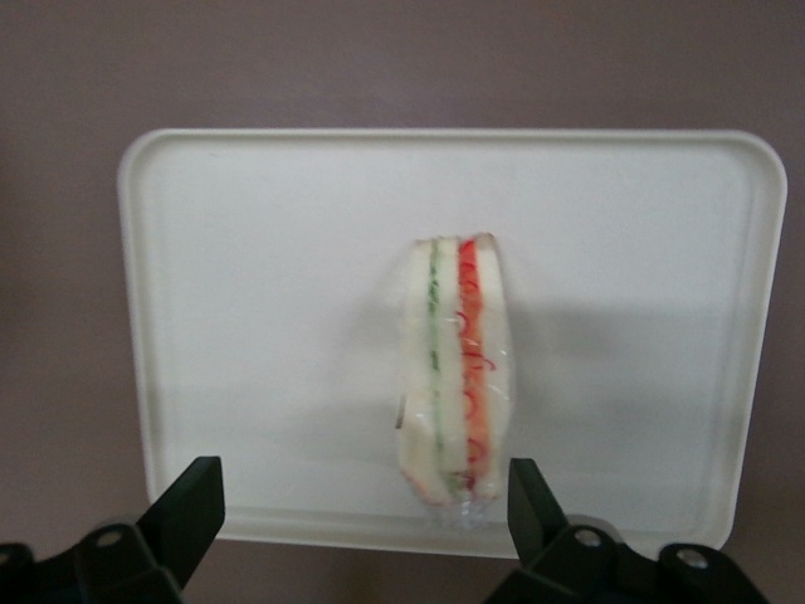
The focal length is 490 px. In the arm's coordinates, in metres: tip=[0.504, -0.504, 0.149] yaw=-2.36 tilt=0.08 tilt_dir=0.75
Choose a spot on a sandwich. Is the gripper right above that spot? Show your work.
Sandwich: pixel (453, 391)
Spot straight below the gripper: (394, 386)
Gap right in the image ≈ 0.029 m
Gap up in the image ≈ 0.001 m
Image right, in the arm's axes = (cos(yaw), sin(yaw)) = (cos(-2.36), sin(-2.36)) = (-0.710, -0.704)
Image up, in the arm's axes = (-sin(yaw), cos(yaw)) = (0.704, -0.710)
Move = gap right · image right + gap up · image up = 0.029 · (-0.710, -0.704) + 0.001 · (0.704, -0.710) = (-0.020, -0.021) m
New position = tip + move = (0.504, -0.504) + (-0.020, -0.021) = (0.484, -0.525) m
Distance to move = √((-0.020)² + (-0.021)²) = 0.029 m
Lined up (within 0.02 m)? 0.029 ≥ 0.02, so no
